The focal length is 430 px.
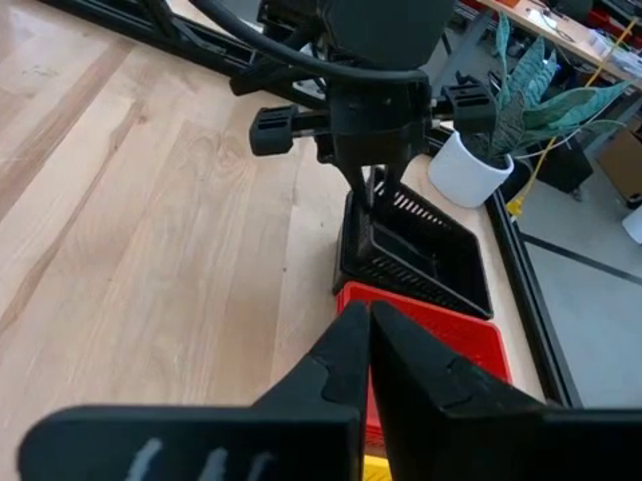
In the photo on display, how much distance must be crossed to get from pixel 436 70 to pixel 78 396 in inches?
137.48

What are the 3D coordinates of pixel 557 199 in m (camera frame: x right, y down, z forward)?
(1.512, -0.261, 2.756)

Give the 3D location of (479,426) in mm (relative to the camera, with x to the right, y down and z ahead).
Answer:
(17, 21, 47)

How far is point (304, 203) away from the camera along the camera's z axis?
0.489 metres

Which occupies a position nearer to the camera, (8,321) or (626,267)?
(8,321)

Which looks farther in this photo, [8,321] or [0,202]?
[0,202]

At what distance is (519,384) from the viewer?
17.46 inches

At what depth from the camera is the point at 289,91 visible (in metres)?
0.610

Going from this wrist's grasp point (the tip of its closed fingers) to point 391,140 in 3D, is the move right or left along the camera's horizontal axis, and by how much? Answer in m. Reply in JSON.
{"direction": "right", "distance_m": 0.032}

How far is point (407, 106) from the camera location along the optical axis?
0.835 ft

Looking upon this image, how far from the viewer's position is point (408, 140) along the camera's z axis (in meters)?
0.270

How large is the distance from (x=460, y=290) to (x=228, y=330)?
238mm

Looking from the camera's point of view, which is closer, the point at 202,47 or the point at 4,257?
the point at 4,257

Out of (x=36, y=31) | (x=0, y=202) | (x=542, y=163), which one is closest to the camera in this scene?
(x=0, y=202)

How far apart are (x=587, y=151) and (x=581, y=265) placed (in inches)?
41.26

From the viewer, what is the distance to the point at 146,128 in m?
0.466

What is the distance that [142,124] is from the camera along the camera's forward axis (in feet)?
1.535

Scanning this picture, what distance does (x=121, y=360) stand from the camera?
1.011 ft

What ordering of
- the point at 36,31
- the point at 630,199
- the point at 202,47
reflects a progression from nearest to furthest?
the point at 36,31 < the point at 202,47 < the point at 630,199

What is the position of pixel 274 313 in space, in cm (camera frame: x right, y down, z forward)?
(-4.1, 6.5, 38.4)

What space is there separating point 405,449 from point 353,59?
21.0 centimetres

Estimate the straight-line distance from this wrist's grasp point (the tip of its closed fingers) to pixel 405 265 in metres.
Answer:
0.279

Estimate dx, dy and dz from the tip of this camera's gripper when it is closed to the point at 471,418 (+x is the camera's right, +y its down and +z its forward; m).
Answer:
(0.007, 0.002, -0.058)

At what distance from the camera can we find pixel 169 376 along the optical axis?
314 millimetres

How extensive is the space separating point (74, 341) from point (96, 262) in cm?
6.9

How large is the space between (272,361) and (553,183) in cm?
299.9

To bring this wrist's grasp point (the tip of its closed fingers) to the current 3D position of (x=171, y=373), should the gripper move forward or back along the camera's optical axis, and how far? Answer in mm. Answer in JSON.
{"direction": "forward", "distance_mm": 207}
